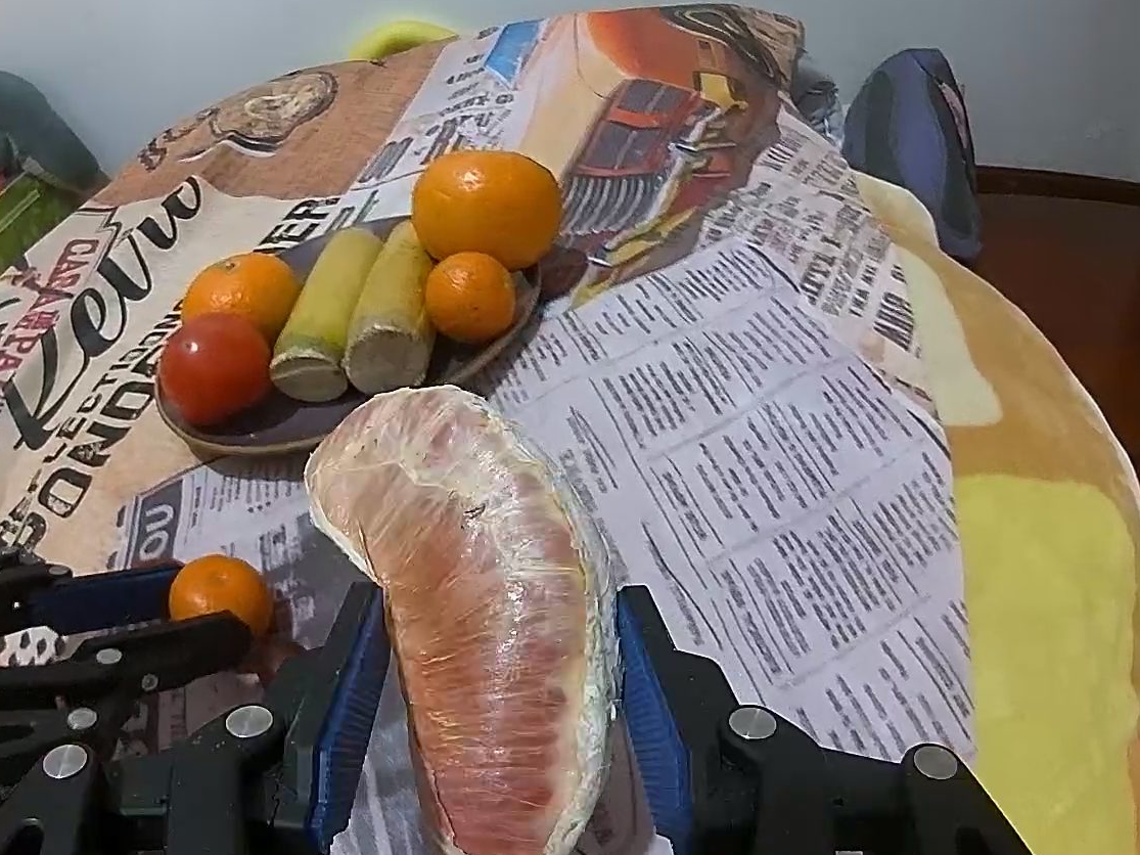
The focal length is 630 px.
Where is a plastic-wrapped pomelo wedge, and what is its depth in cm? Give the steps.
Location: (487, 558)
Edge pixels: (398, 665), (612, 585)
Apparent size = √((612 - 398)² + (665 - 585)²) = 228 px
True size ≈ 4.1 cm
Depth = focal length · true size / apparent size = 630 · 4.1 / 228 = 11.3 cm
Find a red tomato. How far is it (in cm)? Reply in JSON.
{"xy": [214, 365], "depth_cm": 23.3}
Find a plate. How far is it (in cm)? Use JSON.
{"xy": [254, 434], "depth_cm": 25.1}
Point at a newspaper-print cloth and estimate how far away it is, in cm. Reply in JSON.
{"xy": [725, 374], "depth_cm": 22.1}
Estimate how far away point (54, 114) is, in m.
1.160
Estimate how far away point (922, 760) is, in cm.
6.2
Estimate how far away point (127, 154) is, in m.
1.301
